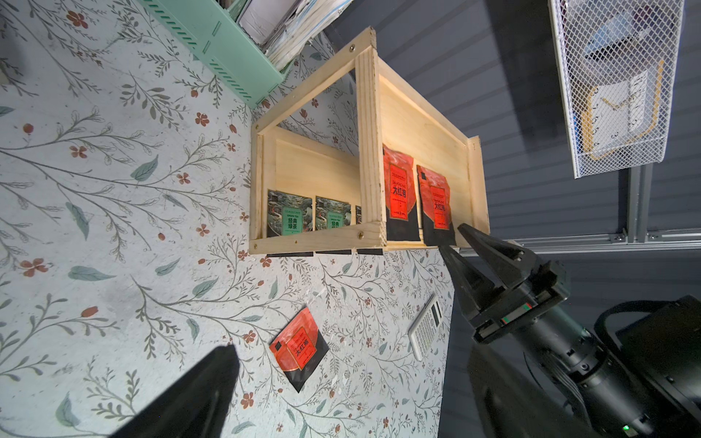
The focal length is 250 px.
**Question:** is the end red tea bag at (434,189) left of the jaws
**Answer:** No.

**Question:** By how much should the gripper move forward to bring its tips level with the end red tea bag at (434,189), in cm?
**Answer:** 22.2

